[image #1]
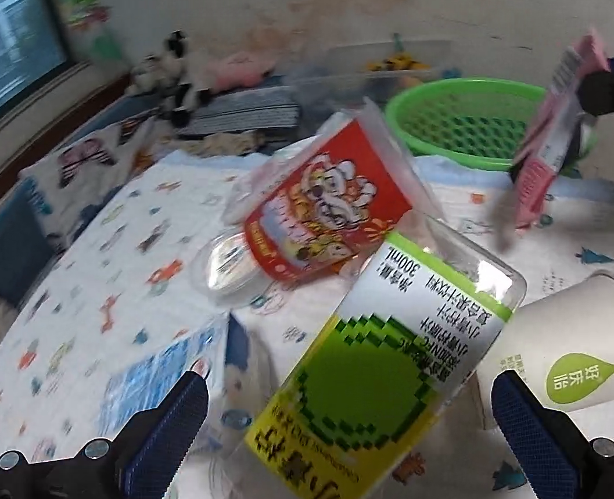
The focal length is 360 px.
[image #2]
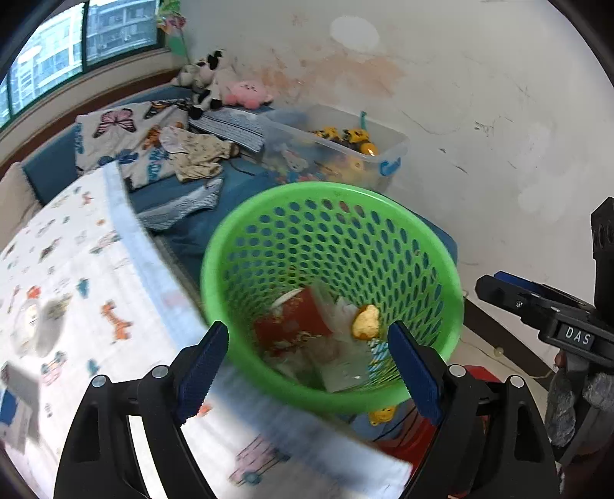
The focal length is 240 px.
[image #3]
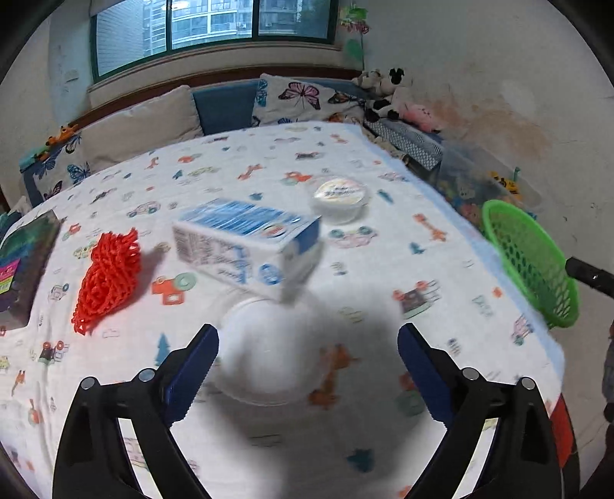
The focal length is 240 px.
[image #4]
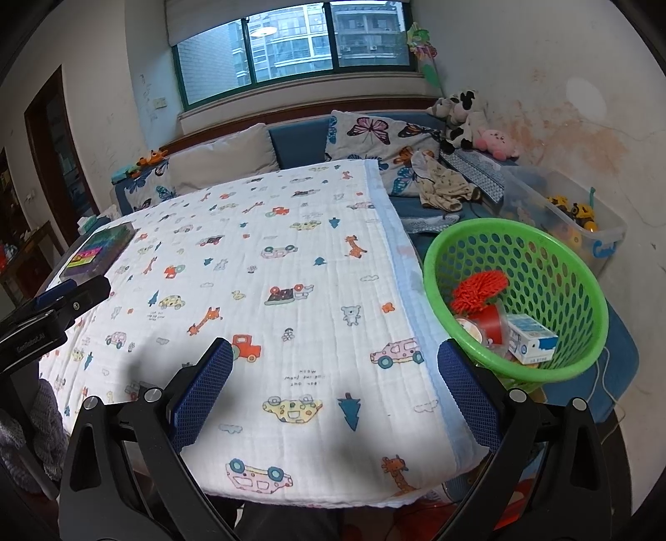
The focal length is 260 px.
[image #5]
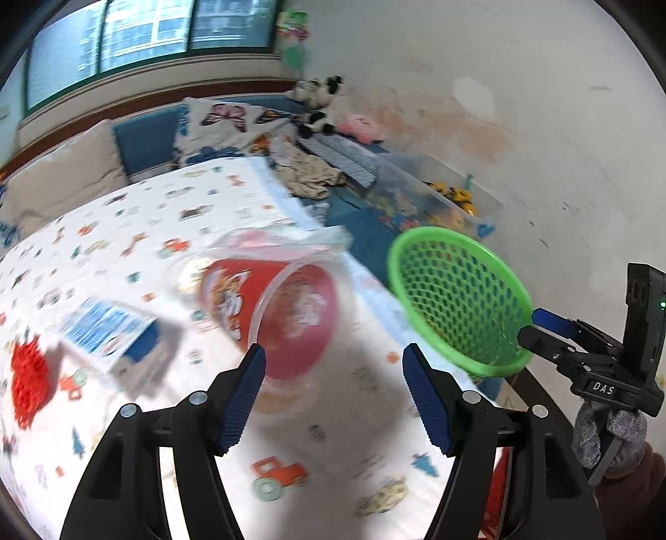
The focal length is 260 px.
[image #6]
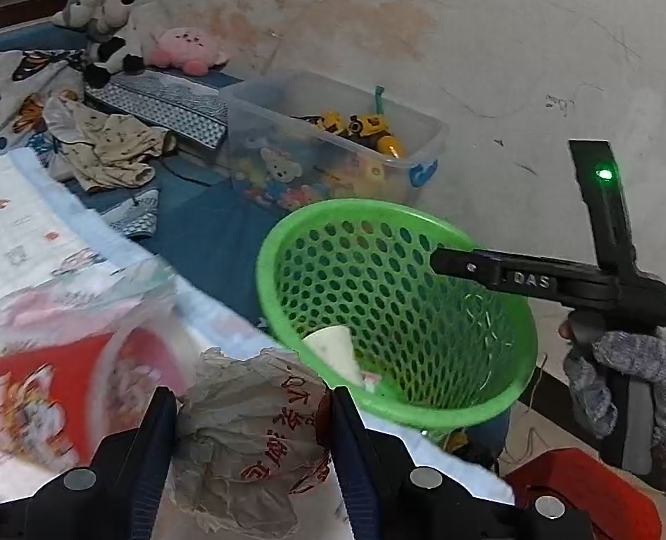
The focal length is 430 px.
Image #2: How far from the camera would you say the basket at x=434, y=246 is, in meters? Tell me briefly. 0.259 m.
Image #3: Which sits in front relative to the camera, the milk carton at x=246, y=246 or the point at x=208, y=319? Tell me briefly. That would be the milk carton at x=246, y=246.
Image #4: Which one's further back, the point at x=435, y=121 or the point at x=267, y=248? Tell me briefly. The point at x=435, y=121 is further away.
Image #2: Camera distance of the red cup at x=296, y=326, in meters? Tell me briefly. About 0.307 m.
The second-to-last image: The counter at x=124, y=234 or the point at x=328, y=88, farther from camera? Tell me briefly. The point at x=328, y=88 is more distant.
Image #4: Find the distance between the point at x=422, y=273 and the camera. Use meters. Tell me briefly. The camera is 0.273 m from the point at x=422, y=273.
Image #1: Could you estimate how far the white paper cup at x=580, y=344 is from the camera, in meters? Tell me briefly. 0.112 m.
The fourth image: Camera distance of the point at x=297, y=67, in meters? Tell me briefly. Maybe 1.595 m.
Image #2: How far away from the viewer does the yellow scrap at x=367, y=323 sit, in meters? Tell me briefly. Somewhere near 0.355 m.
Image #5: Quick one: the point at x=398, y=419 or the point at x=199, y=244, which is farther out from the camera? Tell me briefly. I think the point at x=199, y=244.
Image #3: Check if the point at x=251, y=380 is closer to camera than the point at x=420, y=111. Yep
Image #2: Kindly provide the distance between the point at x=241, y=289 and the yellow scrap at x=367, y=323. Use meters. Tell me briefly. Around 0.201 m, point to point.
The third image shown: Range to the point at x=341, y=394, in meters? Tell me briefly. The depth is 0.140 m.
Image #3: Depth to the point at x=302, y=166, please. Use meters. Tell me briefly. The point at x=302, y=166 sits about 0.337 m away.
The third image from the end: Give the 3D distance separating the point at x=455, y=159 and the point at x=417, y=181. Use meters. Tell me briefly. Around 0.291 m, point to point.
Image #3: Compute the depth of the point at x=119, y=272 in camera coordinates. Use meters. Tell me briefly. The depth is 0.147 m.
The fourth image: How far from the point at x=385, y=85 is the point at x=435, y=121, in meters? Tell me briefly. It comes to 0.769 m.
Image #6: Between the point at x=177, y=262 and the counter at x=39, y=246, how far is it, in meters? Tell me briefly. Approximately 0.449 m.
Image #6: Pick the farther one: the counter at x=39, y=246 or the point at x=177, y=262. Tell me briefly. The point at x=177, y=262 is further away.
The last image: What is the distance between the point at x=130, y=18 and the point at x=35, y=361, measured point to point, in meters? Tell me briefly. approx 1.230 m
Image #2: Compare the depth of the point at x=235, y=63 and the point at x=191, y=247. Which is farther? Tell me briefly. The point at x=235, y=63 lies farther out.
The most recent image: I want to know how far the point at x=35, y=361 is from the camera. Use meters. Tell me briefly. I'd estimate 0.153 m.
